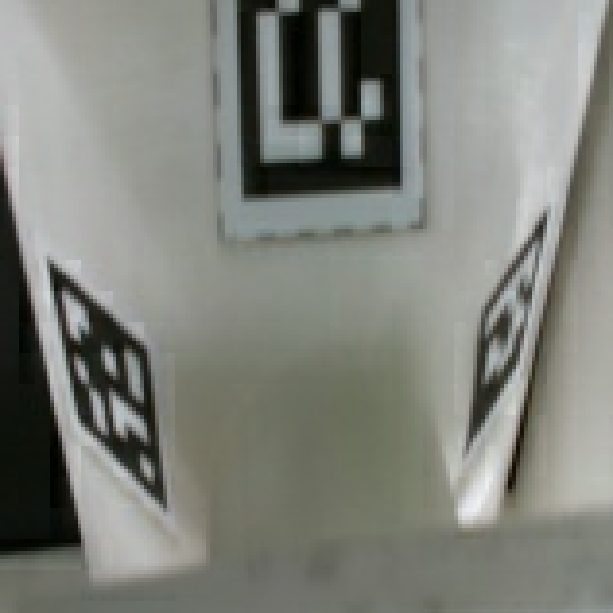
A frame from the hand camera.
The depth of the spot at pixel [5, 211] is 104 mm.
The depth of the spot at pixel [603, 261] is 98 mm.
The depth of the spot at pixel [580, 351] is 105 mm.
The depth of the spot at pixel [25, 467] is 122 mm.
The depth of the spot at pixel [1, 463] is 121 mm.
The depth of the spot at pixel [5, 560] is 130 mm.
